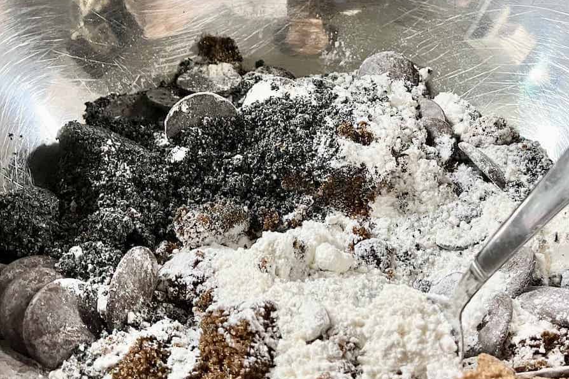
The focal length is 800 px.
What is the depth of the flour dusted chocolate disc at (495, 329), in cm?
28.6
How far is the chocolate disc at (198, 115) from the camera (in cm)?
37.2
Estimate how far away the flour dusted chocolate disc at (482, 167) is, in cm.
34.8
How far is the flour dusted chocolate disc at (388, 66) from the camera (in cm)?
39.2
